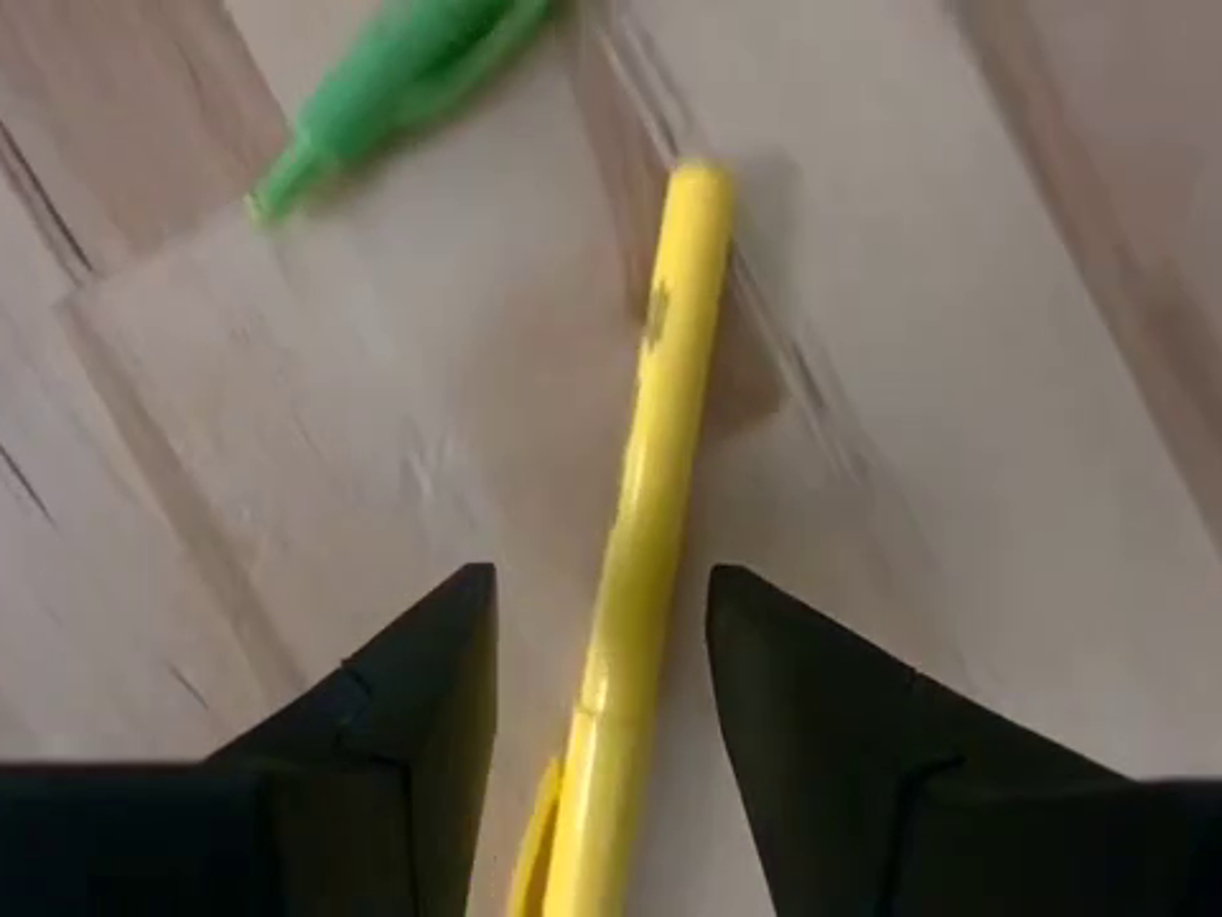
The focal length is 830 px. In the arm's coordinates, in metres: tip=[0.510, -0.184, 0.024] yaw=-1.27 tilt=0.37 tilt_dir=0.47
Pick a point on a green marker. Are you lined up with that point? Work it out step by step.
Green marker: at (400, 82)
Spot straight below the gripper: (615, 605)
Gap right in the image ≈ -0.028 m
Gap up in the image ≈ 0.071 m
Image right, in the arm's axes = (cos(yaw), sin(yaw)) = (cos(-1.27), sin(-1.27)) = (0.296, -0.955)
Image up, in the arm's axes = (-sin(yaw), cos(yaw)) = (0.955, 0.296)
Move = gap right × image right + gap up × image up = -0.028 × (0.296, -0.955) + 0.071 × (0.955, 0.296) = (0.060, 0.048) m
Target = tip + move = (0.510, -0.184) + (0.060, 0.048) = (0.570, -0.136) m
Length of the move = √(0.060² + 0.048²) = 0.077 m
Lined up (within 0.02 m)? 0.077 ≥ 0.02, so no
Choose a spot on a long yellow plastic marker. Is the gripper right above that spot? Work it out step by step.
Long yellow plastic marker: at (630, 510)
Spot straight below the gripper: (615, 605)
Gap right in the image ≈ 0.002 m
Gap up in the image ≈ 0.013 m
Image right, in the arm's axes = (cos(yaw), sin(yaw)) = (cos(-1.27), sin(-1.27)) = (0.296, -0.955)
Image up, in the arm's axes = (-sin(yaw), cos(yaw)) = (0.955, 0.296)
Move = gap right × image right + gap up × image up = 0.002 × (0.296, -0.955) + 0.013 × (0.955, 0.296) = (0.013, 0.002) m
Target = tip + move = (0.510, -0.184) + (0.013, 0.002) = (0.523, -0.182) m
Length of the move = √(0.013² + 0.002²) = 0.013 m
Lined up (within 0.02 m)? 0.013 < 0.02, so yes
